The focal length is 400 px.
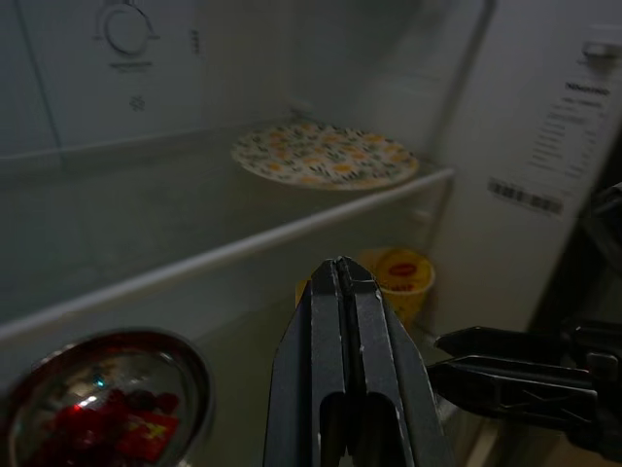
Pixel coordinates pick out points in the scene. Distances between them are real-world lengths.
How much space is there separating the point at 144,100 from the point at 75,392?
1.000 feet

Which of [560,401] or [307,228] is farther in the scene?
[307,228]

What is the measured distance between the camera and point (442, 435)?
6.2 cm

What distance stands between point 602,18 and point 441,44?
131mm

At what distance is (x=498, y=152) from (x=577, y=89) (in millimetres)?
80

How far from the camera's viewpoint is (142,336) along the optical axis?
0.364m

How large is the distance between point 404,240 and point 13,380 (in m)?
0.407

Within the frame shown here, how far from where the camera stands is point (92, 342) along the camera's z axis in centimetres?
35.2

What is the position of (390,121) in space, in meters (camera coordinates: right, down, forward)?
(0.088, -0.126, 0.454)

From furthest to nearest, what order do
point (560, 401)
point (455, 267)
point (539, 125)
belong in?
point (455, 267)
point (539, 125)
point (560, 401)

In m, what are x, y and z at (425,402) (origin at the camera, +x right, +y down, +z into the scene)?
(0.019, 0.029, 0.065)

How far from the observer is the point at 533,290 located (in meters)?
0.389

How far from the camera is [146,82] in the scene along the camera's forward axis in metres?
0.434

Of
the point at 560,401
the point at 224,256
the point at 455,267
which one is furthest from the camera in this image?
the point at 455,267

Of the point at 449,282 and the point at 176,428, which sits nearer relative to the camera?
the point at 176,428

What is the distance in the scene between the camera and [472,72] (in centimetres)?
36.6

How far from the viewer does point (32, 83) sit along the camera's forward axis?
0.369m

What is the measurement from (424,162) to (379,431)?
400mm

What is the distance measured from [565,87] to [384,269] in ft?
0.858

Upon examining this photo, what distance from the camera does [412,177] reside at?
1.294ft

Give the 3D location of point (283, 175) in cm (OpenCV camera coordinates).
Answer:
(-2.8, -5.0, 36.0)

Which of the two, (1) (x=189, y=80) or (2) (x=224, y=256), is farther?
(1) (x=189, y=80)

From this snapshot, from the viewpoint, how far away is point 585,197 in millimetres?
331
